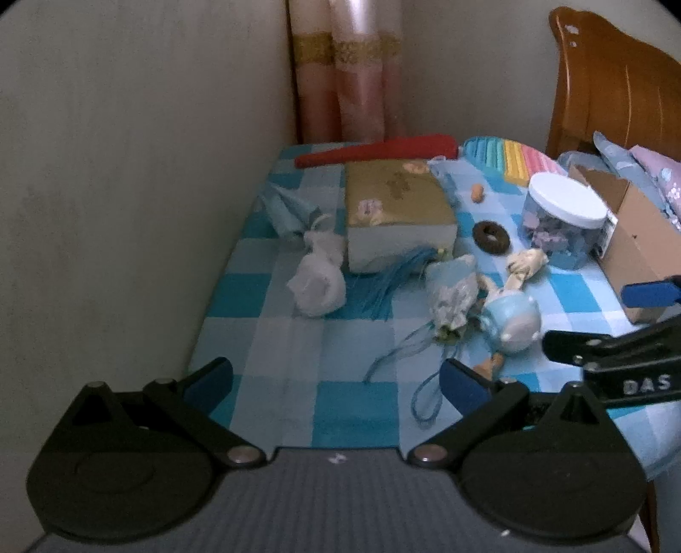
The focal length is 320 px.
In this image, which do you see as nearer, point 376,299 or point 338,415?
point 338,415

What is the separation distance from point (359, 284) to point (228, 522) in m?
0.253

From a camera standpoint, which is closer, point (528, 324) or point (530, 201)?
point (528, 324)

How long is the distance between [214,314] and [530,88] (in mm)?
1362

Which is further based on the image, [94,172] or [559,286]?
[559,286]

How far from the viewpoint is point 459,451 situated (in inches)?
2.35

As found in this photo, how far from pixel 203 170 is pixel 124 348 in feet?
0.579

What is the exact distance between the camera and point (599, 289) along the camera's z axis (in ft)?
0.855

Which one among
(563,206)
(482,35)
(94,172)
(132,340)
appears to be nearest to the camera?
(94,172)

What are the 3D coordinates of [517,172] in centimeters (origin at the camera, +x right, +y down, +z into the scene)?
(29.5, -18.7, 43.7)

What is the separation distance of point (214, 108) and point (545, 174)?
37.3cm

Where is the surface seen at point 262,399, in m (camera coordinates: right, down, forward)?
(-0.053, 0.080, 0.210)

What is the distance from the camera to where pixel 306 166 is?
0.476 meters

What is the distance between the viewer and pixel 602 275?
27.6 centimetres

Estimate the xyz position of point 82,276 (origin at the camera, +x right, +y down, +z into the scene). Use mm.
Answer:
(-135, -5, 128)

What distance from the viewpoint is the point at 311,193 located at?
0.414 meters

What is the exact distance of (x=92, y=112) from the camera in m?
0.115

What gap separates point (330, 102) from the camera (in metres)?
0.612

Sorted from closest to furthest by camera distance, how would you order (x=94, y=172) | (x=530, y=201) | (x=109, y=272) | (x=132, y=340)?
(x=94, y=172) < (x=109, y=272) < (x=132, y=340) < (x=530, y=201)

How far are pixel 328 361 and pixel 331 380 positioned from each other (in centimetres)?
1.6

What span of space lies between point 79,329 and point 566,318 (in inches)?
14.46

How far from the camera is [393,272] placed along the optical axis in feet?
0.894

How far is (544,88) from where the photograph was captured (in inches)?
35.06
